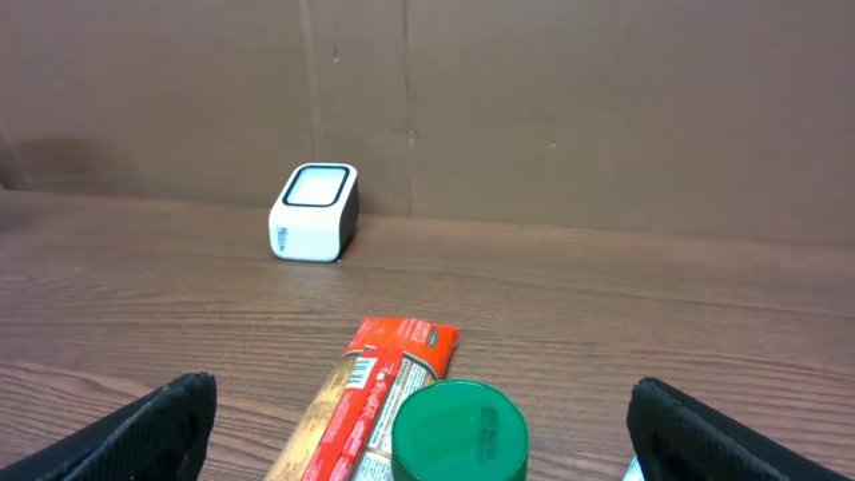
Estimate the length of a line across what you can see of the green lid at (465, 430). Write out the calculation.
Real size ≈ 6.2 cm
Opposite edges: (393, 430), (527, 430)
Apparent size = 527 − 393 = 134 px
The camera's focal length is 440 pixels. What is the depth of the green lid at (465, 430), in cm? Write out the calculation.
Depth = focal length × real size ÷ apparent size = 440 × 6.2 ÷ 134 = 20.4 cm
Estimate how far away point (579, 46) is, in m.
0.507
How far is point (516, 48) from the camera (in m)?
0.524
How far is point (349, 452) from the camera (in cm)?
24.2
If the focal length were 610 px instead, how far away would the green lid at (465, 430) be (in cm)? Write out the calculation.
Depth = focal length × real size ÷ apparent size = 610 × 6.2 ÷ 134 = 28.2 cm
